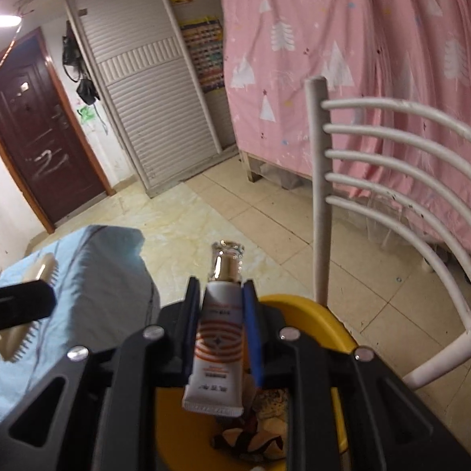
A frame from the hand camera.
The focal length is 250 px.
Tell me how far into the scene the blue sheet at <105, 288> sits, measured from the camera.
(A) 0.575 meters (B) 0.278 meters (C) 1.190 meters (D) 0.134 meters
(B) 0.278 meters
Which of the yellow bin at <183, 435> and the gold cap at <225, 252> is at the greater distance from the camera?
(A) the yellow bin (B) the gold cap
(A) the yellow bin
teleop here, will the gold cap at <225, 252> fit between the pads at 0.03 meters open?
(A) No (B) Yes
(B) Yes
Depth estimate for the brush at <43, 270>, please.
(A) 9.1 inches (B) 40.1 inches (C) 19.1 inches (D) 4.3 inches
(D) 4.3 inches
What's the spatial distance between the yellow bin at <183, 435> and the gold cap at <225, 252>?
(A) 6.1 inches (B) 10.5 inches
(B) 10.5 inches
